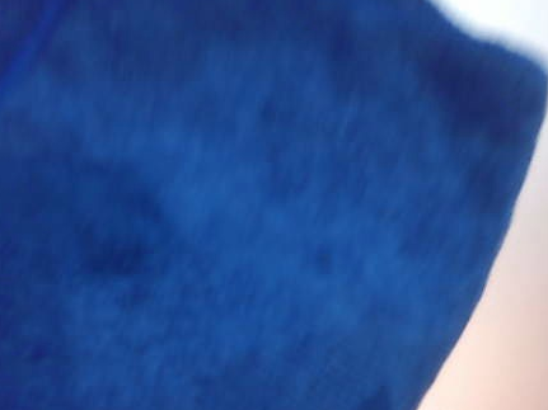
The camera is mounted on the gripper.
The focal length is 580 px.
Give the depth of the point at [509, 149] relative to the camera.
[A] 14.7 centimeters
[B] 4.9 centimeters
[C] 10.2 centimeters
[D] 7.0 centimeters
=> A
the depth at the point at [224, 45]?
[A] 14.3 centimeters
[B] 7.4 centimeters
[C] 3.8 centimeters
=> A
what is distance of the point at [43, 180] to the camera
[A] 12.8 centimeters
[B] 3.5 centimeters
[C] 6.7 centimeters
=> A
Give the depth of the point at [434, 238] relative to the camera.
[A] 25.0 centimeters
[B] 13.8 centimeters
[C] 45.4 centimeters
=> B
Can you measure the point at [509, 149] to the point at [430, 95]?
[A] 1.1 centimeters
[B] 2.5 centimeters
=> B
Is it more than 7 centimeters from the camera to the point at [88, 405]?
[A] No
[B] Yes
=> B
